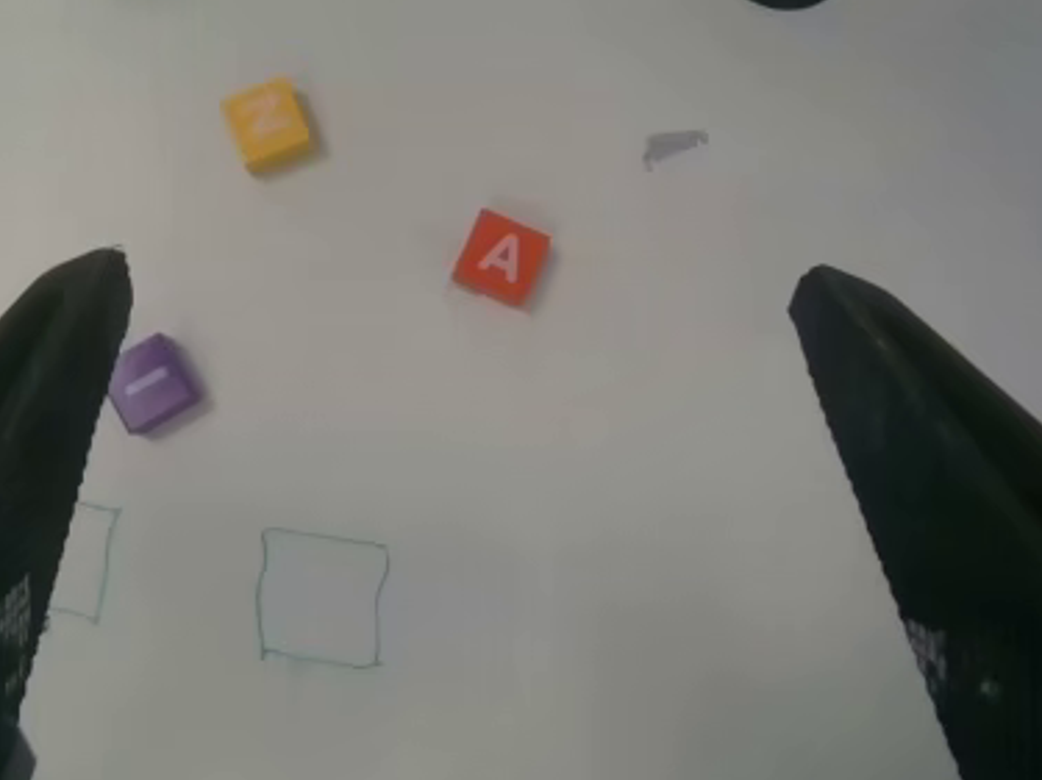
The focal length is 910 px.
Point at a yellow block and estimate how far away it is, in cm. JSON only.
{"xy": [265, 112], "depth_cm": 36.6}
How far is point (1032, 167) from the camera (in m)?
0.375
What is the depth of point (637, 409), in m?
0.363
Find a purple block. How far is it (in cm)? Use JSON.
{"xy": [154, 390], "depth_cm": 35.1}
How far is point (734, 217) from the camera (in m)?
0.373
